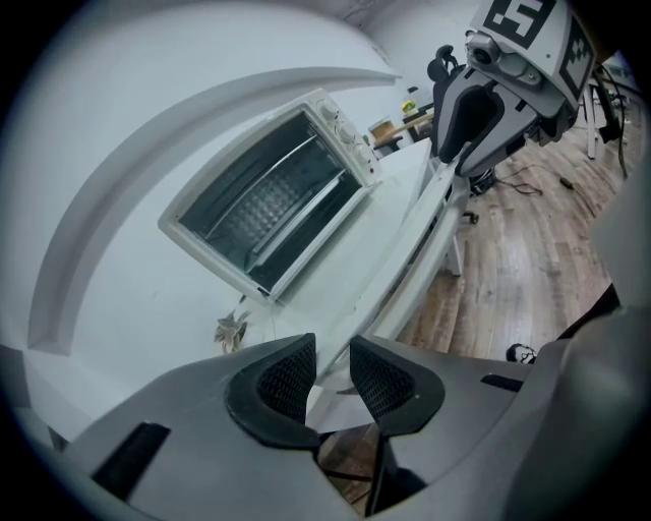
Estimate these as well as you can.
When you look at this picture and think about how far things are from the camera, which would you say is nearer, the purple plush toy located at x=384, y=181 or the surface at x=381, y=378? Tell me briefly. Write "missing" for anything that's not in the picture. missing
Find a white toaster oven and give the pixel. Write "missing" for anything that's not in the picture. x=274, y=198
